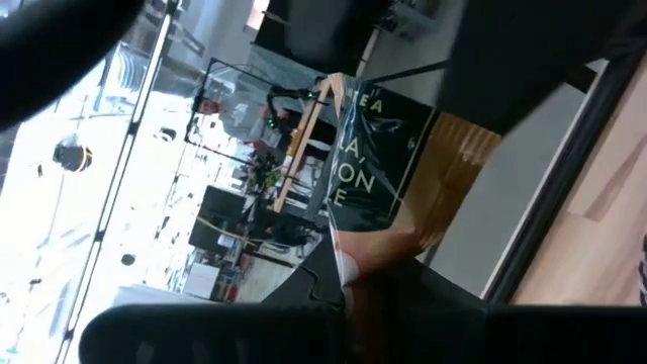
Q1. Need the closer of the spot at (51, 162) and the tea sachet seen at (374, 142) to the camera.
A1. tea sachet seen at (374, 142)

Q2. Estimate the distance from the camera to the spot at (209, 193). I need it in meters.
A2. 3.22

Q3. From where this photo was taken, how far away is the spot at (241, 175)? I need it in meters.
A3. 3.60

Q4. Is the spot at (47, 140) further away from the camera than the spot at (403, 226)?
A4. yes

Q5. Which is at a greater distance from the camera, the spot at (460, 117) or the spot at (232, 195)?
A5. spot at (232, 195)

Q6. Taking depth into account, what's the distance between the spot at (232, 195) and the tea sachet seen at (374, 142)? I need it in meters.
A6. 3.28

